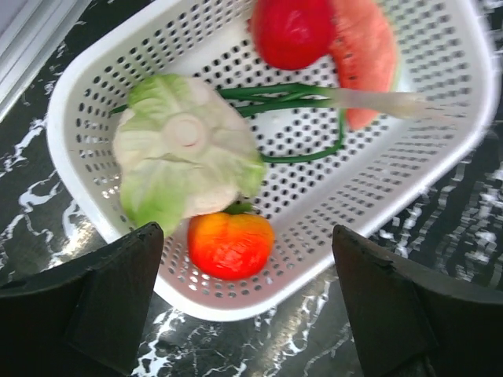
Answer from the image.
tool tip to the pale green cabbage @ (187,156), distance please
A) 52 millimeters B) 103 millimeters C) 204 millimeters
B
